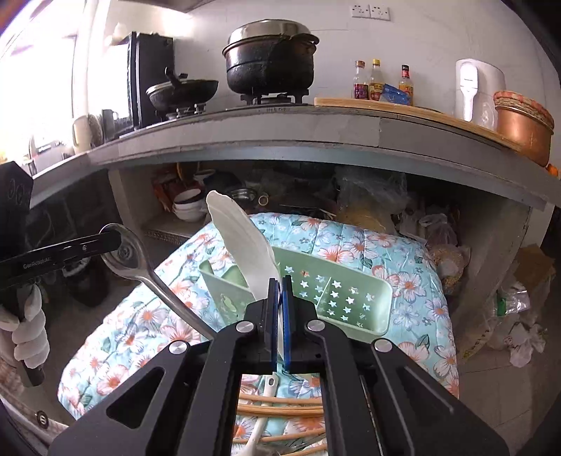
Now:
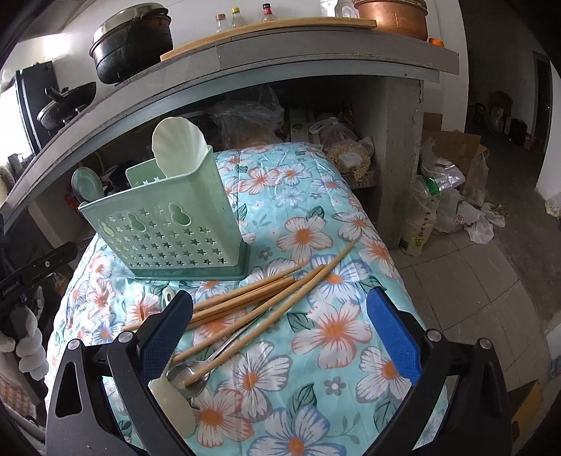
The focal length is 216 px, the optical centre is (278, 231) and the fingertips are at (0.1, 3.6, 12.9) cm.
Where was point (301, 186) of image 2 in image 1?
[416, 305]
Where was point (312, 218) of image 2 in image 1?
[420, 347]
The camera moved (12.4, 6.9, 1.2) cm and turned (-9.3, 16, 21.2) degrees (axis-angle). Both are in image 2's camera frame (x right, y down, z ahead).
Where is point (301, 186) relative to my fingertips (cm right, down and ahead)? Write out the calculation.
Match in image 1: (416, 305)
Lens distortion: too large to triangulate
Estimated depth ≈ 34.7 cm
Right of the camera = (x - centre x) × depth / focal length = (301 - 278) × 34.7 / 216 = 3.7 cm
Down from the camera = (y - centre y) × depth / focal length = (186 - 231) × 34.7 / 216 = -7.2 cm
Offset = (right, down, depth) - fingertips = (3.7, -7.2, 34.7) - (0.1, 3.6, 12.9) = (3.6, -10.8, 21.8) cm
Is that point where the fingertips would close? no
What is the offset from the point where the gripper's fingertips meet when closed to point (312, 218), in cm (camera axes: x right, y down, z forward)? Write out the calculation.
Match in image 1: (420, 347)
Lens distortion: too large to triangulate
Estimated depth ≈ 28.5 cm
Right of the camera = (x - centre x) × depth / focal length = (312 - 278) × 28.5 / 216 = 4.5 cm
Down from the camera = (y - centre y) × depth / focal length = (218 - 231) × 28.5 / 216 = -1.7 cm
Offset = (right, down, depth) - fingertips = (4.5, -1.7, 28.5) - (0.1, 3.6, 12.9) = (4.4, -5.3, 15.6) cm
Is that point where the fingertips would close? no
